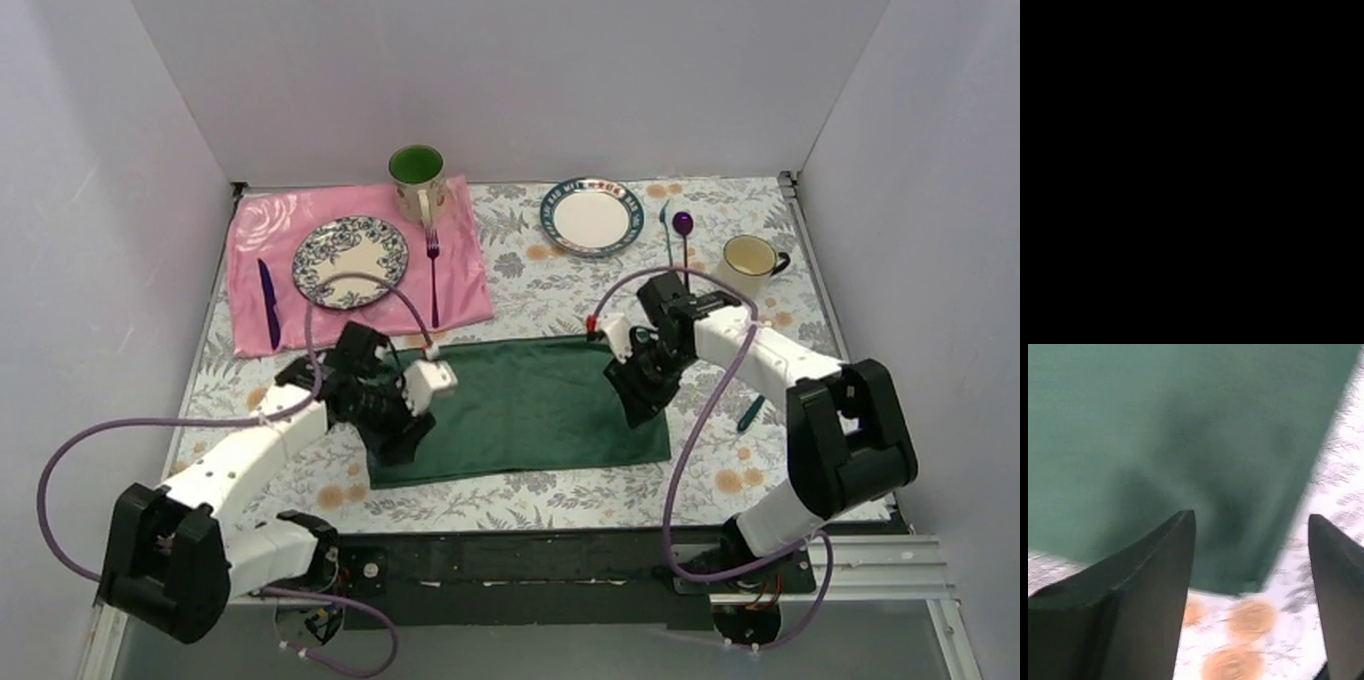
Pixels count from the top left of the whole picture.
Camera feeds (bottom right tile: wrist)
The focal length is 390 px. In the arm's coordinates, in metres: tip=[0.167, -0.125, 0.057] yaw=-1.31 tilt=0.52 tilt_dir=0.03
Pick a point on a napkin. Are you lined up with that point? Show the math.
Napkin: pixel (1145, 373)
Where the gripper would land: (1239, 479)
Gap right in the image ≈ -0.040 m
Gap up in the image ≈ 0.051 m
Image right, in the arm's axes = (cos(yaw), sin(yaw)) = (cos(-1.31), sin(-1.31)) = (0.258, -0.966)
Image up, in the arm's axes = (-sin(yaw), cos(yaw)) = (0.966, 0.258)
Move = gap right × image right + gap up × image up = -0.040 × (0.258, -0.966) + 0.051 × (0.966, 0.258) = (0.039, 0.052) m
Target = tip + move = (0.167, -0.125) + (0.039, 0.052) = (0.206, -0.073) m
Length of the move = √(0.039² + 0.052²) = 0.065 m
Lined up (within 0.02 m)? 0.065 ≥ 0.02, so no
